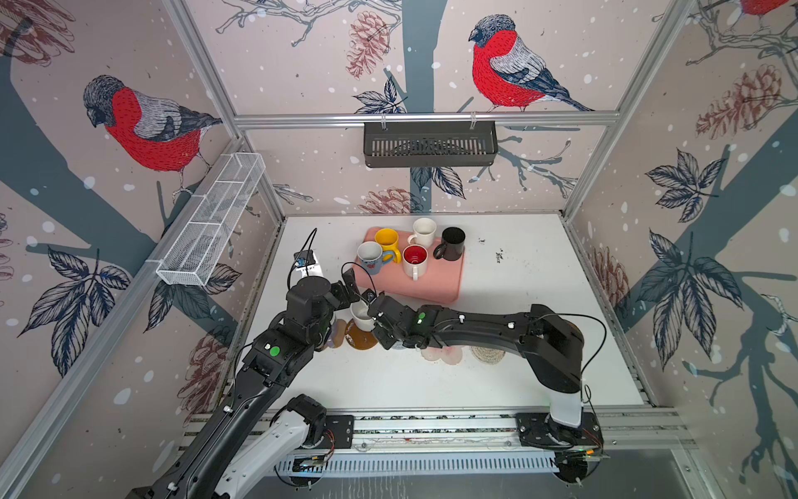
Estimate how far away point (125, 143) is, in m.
0.616
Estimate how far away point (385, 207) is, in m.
1.257
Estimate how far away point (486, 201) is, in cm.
123.2
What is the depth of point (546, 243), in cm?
115.0
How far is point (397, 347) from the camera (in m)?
0.879
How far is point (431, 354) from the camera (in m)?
0.875
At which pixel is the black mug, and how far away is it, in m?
(451, 247), 1.043 m
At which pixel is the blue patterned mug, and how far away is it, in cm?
(370, 267), 98.4 cm
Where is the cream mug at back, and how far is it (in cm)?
(424, 228), 109.7 cm
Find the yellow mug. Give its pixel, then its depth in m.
(388, 238), 1.059 m
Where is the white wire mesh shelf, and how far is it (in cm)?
(191, 258), 70.9 cm
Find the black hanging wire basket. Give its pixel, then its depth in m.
(387, 145), 0.963 m
